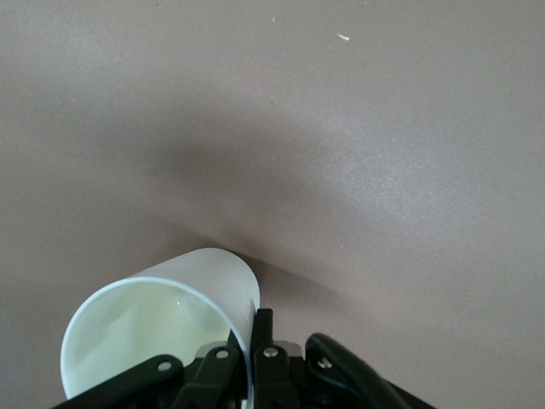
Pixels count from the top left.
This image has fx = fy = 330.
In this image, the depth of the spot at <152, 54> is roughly 18.3 cm.
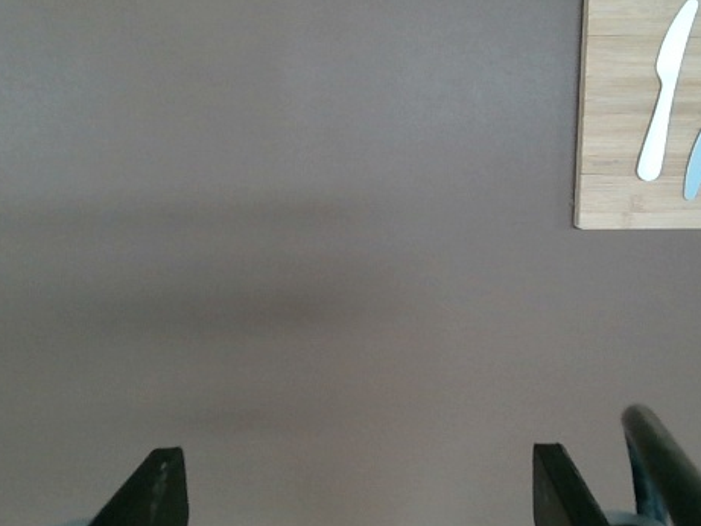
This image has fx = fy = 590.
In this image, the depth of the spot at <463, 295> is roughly 60.3 cm.
